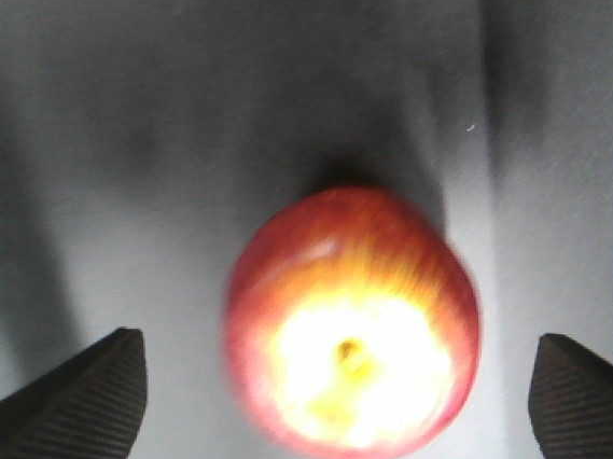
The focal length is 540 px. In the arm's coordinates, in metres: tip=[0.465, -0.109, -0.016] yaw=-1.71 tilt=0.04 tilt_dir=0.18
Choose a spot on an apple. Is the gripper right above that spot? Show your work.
Apple: pixel (350, 327)
Where the gripper would land: (346, 331)
Offset right in the image ≈ 0.001 m
Offset up in the image ≈ 0.001 m
Image right, in the arm's axes = (cos(yaw), sin(yaw)) = (cos(-1.71), sin(-1.71)) = (-0.139, -0.990)
Image up, in the arm's axes = (-sin(yaw), cos(yaw)) = (0.990, -0.139)
Move = offset right * image right + offset up * image up = 0.001 * (-0.139, -0.990) + 0.001 * (0.990, -0.139) = (0.001, -0.001) m
New position = tip + move = (0.465, -0.109) + (0.001, -0.001) = (0.466, -0.110) m
Length of the move = sqrt(0.001^2 + (-0.001)^2) = 0.001 m
Lined up (within 0.02 m)? 0.001 < 0.02, so yes
